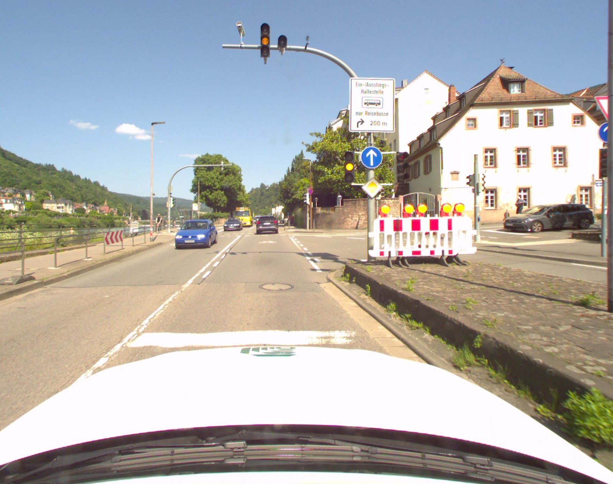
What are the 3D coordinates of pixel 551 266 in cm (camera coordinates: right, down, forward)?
(665, 62, 1040)

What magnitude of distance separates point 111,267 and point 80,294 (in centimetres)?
390

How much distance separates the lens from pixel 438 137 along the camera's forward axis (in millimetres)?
30556

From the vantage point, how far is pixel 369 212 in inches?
1121

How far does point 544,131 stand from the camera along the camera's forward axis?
93.1 feet

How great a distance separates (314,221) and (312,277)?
77.3 feet

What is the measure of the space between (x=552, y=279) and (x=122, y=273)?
9.62 metres

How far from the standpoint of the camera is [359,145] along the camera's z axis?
30.9m

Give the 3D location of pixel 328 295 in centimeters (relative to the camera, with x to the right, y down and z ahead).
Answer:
(37, 100, 670)

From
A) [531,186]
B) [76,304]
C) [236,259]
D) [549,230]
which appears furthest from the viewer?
[531,186]

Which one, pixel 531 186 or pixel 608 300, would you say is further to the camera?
pixel 531 186

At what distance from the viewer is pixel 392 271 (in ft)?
23.9

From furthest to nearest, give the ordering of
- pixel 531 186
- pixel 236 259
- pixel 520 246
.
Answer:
1. pixel 531 186
2. pixel 520 246
3. pixel 236 259

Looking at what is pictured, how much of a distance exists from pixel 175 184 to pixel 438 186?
22864mm

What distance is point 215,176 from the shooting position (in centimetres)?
7594

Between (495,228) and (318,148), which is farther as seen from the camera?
(318,148)

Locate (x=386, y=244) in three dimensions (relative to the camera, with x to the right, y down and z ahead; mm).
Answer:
(3609, 102, 16366)

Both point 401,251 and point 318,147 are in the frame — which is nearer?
point 401,251

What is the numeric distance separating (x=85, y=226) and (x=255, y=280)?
44.2ft

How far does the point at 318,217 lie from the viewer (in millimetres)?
31316

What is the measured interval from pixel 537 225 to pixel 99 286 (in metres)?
21.4

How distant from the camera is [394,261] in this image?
809 centimetres

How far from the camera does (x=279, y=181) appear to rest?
55.3 meters
